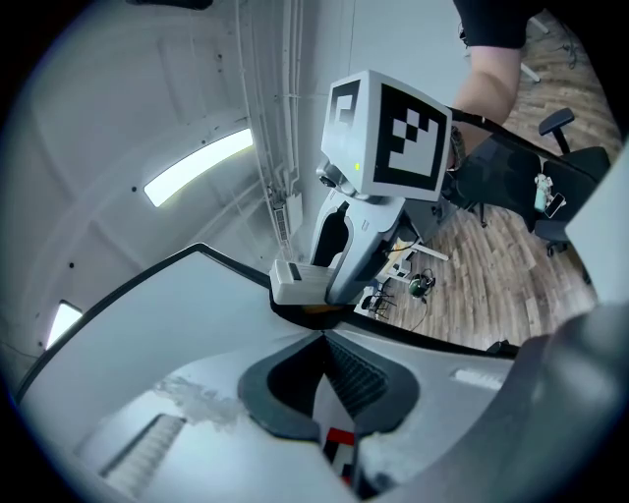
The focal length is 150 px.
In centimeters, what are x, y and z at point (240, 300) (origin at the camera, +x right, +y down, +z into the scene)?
(-9.2, 5.1, 15.6)

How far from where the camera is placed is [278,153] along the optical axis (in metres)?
2.215

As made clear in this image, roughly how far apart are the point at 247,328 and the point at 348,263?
11.9cm

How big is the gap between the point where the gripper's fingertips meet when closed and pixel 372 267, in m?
0.063

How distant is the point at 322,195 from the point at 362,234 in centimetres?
305.3

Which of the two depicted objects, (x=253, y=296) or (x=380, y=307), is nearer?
(x=253, y=296)

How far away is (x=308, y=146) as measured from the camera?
2235mm

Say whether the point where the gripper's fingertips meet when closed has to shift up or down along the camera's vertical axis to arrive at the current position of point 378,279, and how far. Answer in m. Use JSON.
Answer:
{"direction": "down", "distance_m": 0.665}

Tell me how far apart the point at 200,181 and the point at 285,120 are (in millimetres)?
1395

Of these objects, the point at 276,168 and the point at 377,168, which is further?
the point at 276,168

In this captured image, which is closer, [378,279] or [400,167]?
[400,167]

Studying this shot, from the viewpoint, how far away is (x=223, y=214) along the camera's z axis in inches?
80.44

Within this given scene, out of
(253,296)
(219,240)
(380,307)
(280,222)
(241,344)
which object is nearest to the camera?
(241,344)

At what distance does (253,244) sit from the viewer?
2.956m

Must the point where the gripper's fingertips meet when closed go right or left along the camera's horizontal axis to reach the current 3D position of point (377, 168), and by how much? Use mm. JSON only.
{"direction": "right", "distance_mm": 26}

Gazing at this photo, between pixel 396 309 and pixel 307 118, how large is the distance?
4097mm

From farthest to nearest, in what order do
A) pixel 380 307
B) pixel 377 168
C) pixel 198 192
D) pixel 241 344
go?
pixel 380 307, pixel 198 192, pixel 241 344, pixel 377 168

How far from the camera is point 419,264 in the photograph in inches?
107.54

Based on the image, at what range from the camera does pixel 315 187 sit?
2.820 m

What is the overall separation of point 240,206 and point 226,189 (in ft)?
1.222

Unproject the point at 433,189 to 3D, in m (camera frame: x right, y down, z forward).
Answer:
(0.083, -0.049, 0.088)

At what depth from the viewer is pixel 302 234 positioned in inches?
162.39

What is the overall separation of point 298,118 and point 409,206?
286.8 centimetres

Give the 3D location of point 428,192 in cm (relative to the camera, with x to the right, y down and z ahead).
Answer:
(7.8, -4.6, 8.8)

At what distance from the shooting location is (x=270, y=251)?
3.632 metres

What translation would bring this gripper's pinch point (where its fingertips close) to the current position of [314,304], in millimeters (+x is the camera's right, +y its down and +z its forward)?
(-13, -1, 48)

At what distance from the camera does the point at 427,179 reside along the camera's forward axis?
83 millimetres
